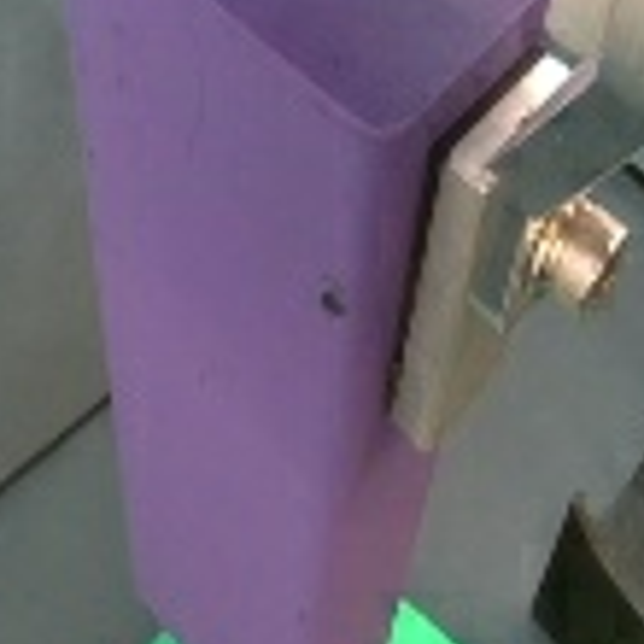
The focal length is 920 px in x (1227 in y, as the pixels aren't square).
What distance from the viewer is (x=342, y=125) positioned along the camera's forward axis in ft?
0.37

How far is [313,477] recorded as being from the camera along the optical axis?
157mm

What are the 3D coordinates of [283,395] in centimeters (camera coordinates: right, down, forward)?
(-0.6, 0.9, 15.1)

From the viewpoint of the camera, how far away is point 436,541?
0.46m

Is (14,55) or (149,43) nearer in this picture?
(149,43)

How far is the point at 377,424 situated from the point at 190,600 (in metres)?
0.09

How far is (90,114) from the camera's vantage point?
0.15 m

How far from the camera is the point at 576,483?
19.01 inches

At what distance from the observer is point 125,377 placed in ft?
0.63

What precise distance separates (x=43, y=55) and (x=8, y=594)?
0.20 meters

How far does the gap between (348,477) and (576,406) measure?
1.230ft

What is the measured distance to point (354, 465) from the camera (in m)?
0.15

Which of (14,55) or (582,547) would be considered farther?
(14,55)

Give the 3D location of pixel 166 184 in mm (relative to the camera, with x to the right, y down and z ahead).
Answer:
(-25, -17, 148)

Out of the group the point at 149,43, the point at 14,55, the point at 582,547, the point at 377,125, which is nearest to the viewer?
the point at 377,125

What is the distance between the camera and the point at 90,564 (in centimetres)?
44.2

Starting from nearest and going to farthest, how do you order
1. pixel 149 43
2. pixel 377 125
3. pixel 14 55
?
pixel 377 125 < pixel 149 43 < pixel 14 55

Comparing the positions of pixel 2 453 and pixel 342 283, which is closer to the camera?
pixel 342 283

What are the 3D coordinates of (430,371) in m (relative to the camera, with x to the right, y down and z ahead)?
(0.016, 0.006, 0.140)

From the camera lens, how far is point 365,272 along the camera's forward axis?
0.13m

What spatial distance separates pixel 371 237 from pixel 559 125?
0.97 inches

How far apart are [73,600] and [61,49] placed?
211mm

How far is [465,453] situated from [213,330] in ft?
1.14
